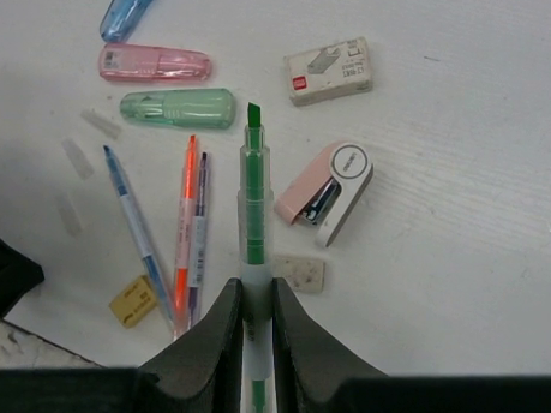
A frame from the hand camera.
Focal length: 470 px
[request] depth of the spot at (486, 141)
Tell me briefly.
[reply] 297 millimeters, roughly.
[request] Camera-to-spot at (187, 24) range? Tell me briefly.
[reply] Its depth is about 347 millimeters.
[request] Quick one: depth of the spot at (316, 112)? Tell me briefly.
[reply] Its depth is about 321 millimeters.
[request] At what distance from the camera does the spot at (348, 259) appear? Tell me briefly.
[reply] I'd estimate 306 millimeters.
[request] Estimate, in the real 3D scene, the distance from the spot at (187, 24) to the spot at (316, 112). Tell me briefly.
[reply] Best guess: 118 millimeters.
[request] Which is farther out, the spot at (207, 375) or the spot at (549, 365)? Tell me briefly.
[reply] The spot at (549, 365) is the more distant one.
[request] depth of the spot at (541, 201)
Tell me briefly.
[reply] Estimated at 287 millimeters.
